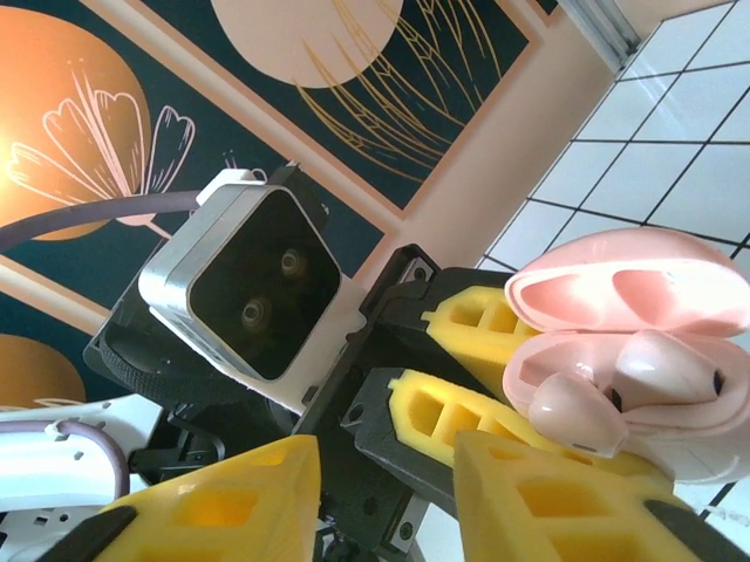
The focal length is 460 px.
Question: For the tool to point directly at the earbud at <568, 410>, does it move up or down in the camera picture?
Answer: Up.

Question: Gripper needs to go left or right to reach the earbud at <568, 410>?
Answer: Right.

